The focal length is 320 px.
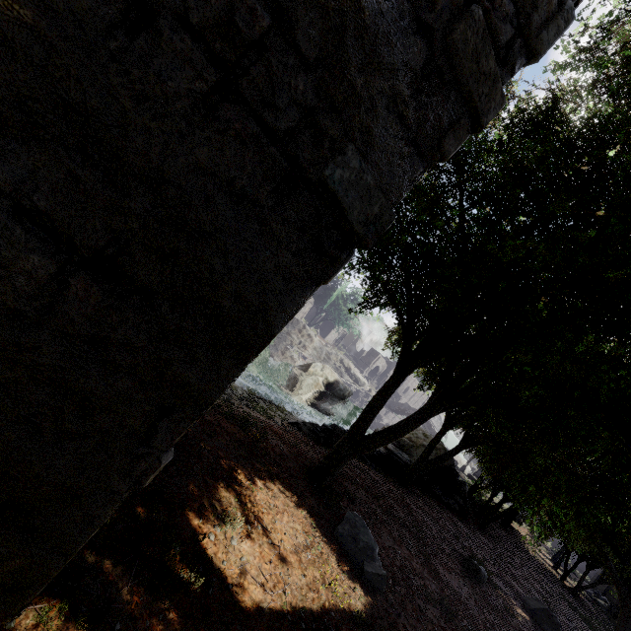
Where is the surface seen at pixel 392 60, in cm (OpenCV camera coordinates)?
(50, -165, 204)

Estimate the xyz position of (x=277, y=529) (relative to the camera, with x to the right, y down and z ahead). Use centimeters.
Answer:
(-63, 355, 522)

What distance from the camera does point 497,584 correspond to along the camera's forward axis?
38.6 feet

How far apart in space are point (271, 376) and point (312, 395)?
4.46 m

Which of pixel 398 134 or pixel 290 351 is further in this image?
pixel 290 351

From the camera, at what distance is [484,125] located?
250 centimetres

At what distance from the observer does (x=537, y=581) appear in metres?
18.1

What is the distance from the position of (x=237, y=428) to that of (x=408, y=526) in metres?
6.86

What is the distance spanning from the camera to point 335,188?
2.15 m

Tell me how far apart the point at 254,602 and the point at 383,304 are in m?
7.05

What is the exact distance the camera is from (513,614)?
9.91 metres

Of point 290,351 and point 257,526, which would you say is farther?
point 290,351

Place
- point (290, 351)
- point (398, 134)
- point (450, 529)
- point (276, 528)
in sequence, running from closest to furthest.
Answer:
point (398, 134) → point (276, 528) → point (450, 529) → point (290, 351)

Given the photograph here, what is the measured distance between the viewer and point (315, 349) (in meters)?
49.5

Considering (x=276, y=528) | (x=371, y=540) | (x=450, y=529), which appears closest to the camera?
(x=276, y=528)

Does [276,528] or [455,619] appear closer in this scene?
[276,528]

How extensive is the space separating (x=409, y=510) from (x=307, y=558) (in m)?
8.14

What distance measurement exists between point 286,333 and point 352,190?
44.9m

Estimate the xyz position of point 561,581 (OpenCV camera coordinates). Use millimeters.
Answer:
(19919, 21515, 25547)

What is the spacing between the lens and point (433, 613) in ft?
21.5

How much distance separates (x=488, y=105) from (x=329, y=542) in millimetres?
7051

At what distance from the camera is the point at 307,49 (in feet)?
5.94

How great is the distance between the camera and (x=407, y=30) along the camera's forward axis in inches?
79.7
